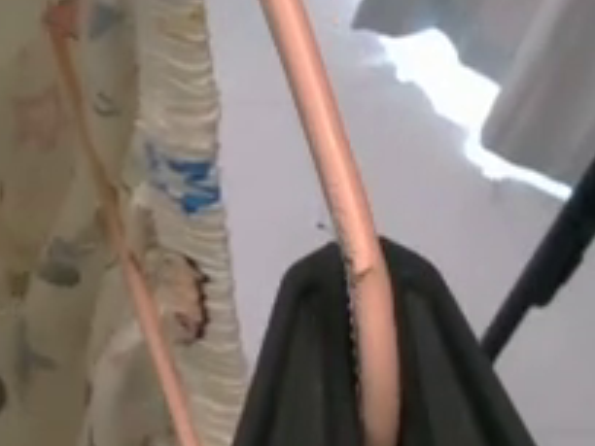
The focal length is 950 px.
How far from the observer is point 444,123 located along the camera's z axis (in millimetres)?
1925

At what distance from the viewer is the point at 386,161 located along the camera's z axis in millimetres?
1781

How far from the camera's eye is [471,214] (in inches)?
68.54

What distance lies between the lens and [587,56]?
1.729 metres

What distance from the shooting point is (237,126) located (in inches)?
68.07

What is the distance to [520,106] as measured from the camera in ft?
5.919
